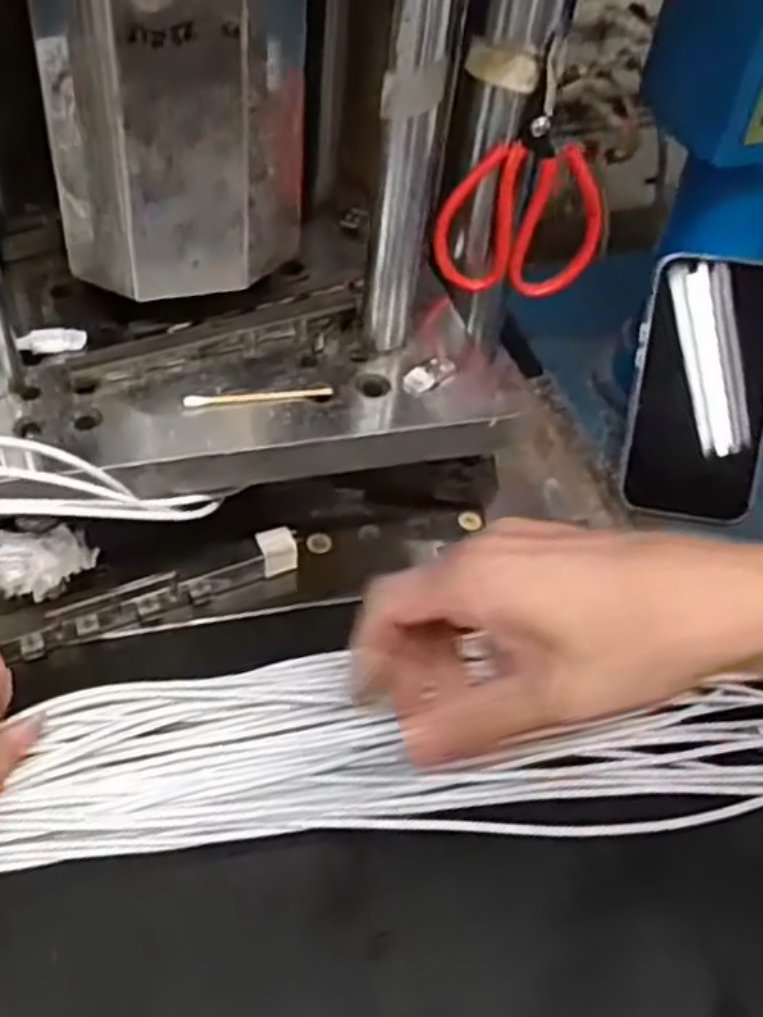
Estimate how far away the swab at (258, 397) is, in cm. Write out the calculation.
Edges: (182, 403), (335, 392)
Real size ≈ 7.1 cm
Apparent size = √((335 − 182)² + (403 − 392)²) = 153 px
Focal length ≈ 890 px
Depth = focal length × real size ÷ apparent size = 890 × 7.1 ÷ 153 = 41.3 cm
